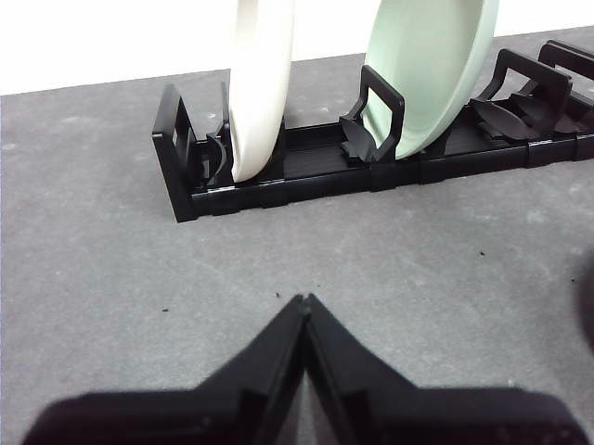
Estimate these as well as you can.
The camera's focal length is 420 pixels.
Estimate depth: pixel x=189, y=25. Approximately 66.1 centimetres.
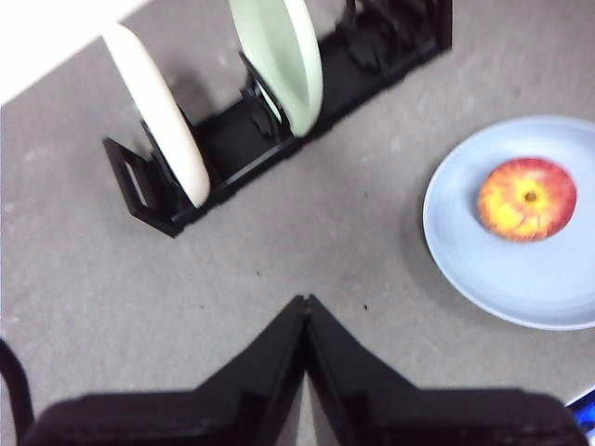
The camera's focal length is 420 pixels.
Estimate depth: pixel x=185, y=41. Approximately 63.8 centimetres.
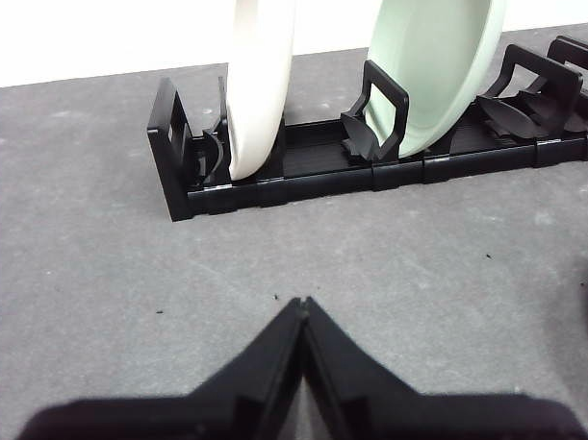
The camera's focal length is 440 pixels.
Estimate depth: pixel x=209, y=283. Approximately 29.1 centimetres.
